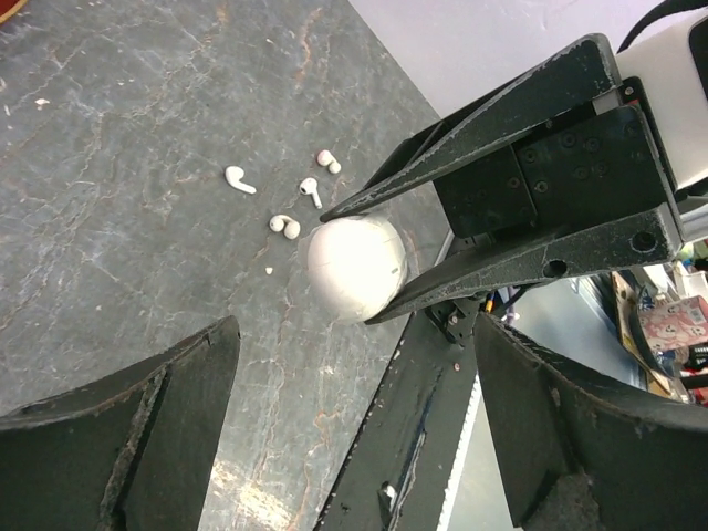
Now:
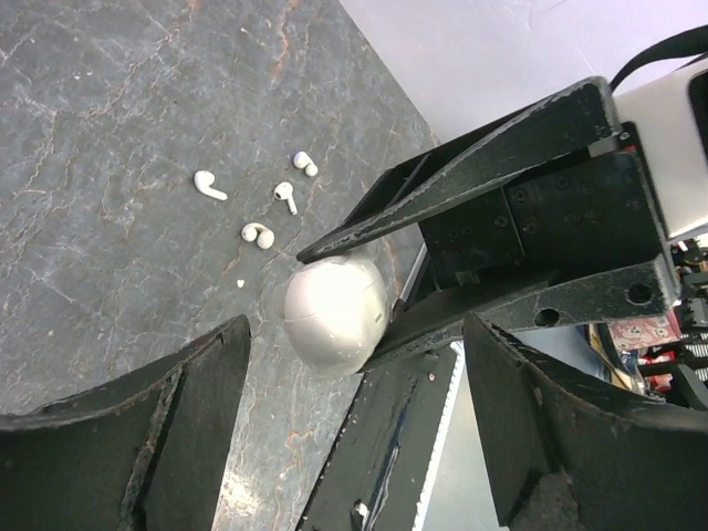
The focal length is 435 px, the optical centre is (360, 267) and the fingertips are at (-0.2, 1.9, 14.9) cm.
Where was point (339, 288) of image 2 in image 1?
[356, 239]
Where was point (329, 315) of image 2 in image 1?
[347, 264]
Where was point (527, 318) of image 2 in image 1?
[535, 269]
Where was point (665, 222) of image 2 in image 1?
[671, 173]
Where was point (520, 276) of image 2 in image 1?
[531, 232]
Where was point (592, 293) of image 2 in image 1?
[598, 243]
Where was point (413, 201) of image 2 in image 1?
[424, 162]
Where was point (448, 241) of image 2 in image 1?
[465, 205]
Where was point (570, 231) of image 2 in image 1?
[578, 187]
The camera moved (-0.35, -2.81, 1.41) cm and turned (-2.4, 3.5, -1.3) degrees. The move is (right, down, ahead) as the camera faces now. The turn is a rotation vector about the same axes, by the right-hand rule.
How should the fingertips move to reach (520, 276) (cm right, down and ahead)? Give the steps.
Same point in image 1: (531, 232)
Lens distortion: small
Corrected for the turn = (531, 232) rotated by (2.4, -3.5, 1.3) degrees = (503, 218)
Shift in y = 218 − 276 = -58 px
Pixels from centre = 218 − 267 = -49 px
Depth = (focal length × move down − pixels from centre × move ahead) ÷ shift = (435 × (-2.81) − (-49) × 1.41) ÷ (-58) = (-1222.35 − (-69.09)) ÷ (-58) = -1153.26 ÷ (-58) = 19.9 cm
Right of the camera = (x − centre x) × depth ÷ focal length = (520 − 360) × 19.9 ÷ 435 = 7.3 cm
Down from the camera = (y − centre y) × depth ÷ focal length = (276 − 267) × 19.9 ÷ 435 = 0.4 cm
From the fingertips = (right, down, depth) − fingertips = (7.3, 0.4, 19.9) − (-0.2, 1.9, 14.9) = (7.5, -1.5, 5.0) cm
Is that point where the fingertips would close? no
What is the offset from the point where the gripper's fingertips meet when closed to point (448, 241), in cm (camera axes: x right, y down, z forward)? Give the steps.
Same point in image 1: (465, 205)
Lens distortion: small
Corrected for the turn = (465, 205) rotated by (2.4, -3.5, 1.3) degrees = (439, 189)
Shift in y = 189 − 241 = -52 px
Pixels from centre = 189 − 267 = -78 px
Depth = (focal length × move down − pixels from centre × move ahead) ÷ shift = (435 × (-2.81) − (-78) × 1.41) ÷ (-52) = (-1222.35 − (-109.98)) ÷ (-52) = -1112.37 ÷ (-52) = 21.4 cm
Right of the camera = (x − centre x) × depth ÷ focal length = (448 − 360) × 21.4 ÷ 435 = 4.3 cm
Down from the camera = (y − centre y) × depth ÷ focal length = (241 − 267) × 21.4 ÷ 435 = -1.3 cm
From the fingertips = (right, down, depth) − fingertips = (4.3, -1.3, 21.4) − (-0.2, 1.9, 14.9) = (4.5, -3.2, 6.5) cm
Is that point where the fingertips would close? no
